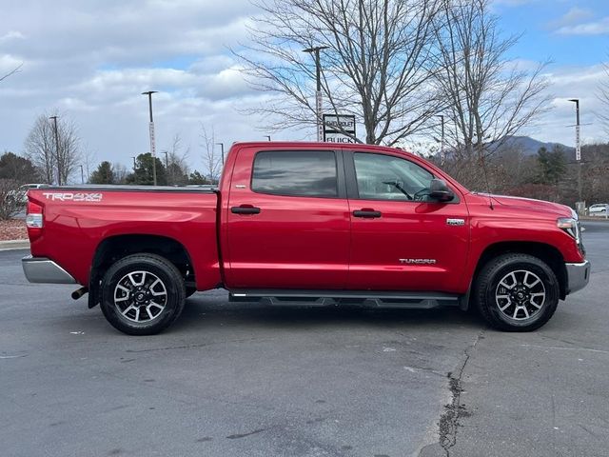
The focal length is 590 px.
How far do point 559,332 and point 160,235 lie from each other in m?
4.35

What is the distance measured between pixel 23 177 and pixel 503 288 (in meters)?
34.8

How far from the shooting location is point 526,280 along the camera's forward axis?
20.2 ft

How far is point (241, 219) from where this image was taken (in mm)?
5988

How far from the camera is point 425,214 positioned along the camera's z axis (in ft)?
19.7

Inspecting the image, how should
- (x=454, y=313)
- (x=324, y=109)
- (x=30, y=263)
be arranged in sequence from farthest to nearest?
(x=324, y=109)
(x=454, y=313)
(x=30, y=263)

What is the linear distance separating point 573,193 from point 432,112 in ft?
110

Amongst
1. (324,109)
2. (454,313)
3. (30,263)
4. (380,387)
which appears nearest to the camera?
(380,387)

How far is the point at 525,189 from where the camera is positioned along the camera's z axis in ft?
106

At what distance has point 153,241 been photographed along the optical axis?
627 cm

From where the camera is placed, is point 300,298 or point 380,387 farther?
point 300,298

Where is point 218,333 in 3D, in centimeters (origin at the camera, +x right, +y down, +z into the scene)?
(-92, 112, 626)

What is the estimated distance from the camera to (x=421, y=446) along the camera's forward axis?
3.65 m

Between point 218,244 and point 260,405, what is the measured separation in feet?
7.12

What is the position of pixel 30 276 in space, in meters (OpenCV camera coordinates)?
(-2.81, 0.49, 6.05)

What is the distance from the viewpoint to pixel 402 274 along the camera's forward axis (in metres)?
6.06

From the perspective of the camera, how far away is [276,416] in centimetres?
408

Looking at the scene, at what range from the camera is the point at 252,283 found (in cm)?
616

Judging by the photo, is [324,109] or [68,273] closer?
[68,273]

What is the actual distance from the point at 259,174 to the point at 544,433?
3.68 meters

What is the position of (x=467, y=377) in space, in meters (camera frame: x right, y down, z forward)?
(1.35, 1.23, 4.88)

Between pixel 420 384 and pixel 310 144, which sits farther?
pixel 310 144

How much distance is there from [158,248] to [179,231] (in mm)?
475
